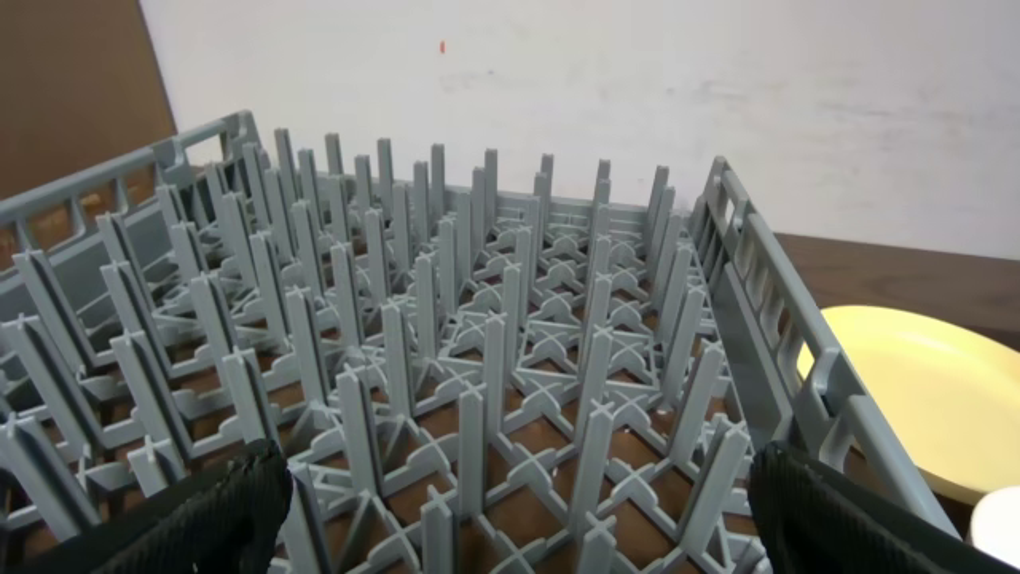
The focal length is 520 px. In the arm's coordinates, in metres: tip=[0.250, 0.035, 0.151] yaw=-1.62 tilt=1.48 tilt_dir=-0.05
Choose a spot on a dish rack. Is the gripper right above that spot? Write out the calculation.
Dish rack: pixel (498, 353)
Where the gripper would land: below the image
Error right in the image ≈ -0.002 m
Error up in the image ≈ 0.147 m
Image right, in the arm's axes = (cos(yaw), sin(yaw)) = (cos(-1.62), sin(-1.62)) = (-0.049, -0.999)
Image up, in the arm's axes = (-sin(yaw), cos(yaw)) = (0.999, -0.049)
Move = error right · image right + error up · image up = -0.002 · (-0.049, -0.999) + 0.147 · (0.999, -0.049) = (0.147, -0.005) m
Goal = tip + move = (0.250, 0.035) + (0.147, -0.005) = (0.397, 0.030) m
Distance to move = √(0.147² + (-0.005)²) = 0.147 m
Lined up (within 0.02 m)? 0.147 ≥ 0.02, so no
